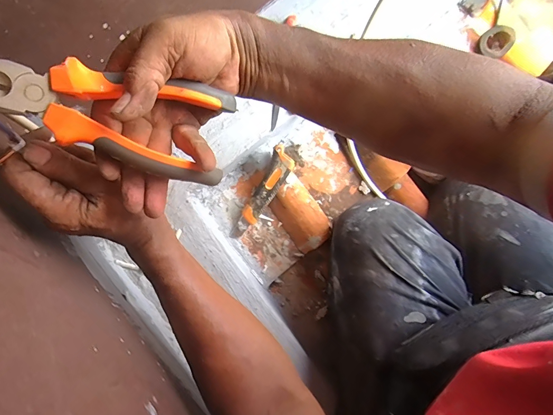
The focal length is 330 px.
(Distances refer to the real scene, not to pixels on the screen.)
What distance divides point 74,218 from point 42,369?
0.117 metres

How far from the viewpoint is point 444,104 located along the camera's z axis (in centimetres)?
26.4

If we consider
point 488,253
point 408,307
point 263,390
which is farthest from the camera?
point 488,253

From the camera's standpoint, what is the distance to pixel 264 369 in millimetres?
327

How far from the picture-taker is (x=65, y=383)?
0.197m

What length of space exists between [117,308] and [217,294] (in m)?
0.111

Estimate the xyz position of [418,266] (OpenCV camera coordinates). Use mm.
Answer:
(185, 78, 451)

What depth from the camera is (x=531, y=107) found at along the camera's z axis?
10.11 inches

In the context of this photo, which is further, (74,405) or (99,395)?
(99,395)

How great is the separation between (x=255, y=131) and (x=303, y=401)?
0.365 metres

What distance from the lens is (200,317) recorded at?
31.6 centimetres

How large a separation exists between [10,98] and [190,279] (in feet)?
0.683

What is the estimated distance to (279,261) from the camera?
0.570 metres

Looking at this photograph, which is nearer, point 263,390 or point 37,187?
point 37,187

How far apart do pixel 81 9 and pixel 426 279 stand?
48.6 centimetres

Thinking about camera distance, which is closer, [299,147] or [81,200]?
[81,200]

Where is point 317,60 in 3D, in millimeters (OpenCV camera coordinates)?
(32, -120, 273)

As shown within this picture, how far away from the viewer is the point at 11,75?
0.674 feet

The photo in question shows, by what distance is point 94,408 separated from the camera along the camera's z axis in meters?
0.206

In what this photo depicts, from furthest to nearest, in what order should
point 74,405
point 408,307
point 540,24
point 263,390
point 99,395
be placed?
point 540,24 → point 408,307 → point 263,390 → point 99,395 → point 74,405

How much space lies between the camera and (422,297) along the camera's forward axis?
0.441m

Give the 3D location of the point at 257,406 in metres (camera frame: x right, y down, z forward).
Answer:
(-0.019, 0.190, 0.313)

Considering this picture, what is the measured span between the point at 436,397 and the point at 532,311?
5.15 inches
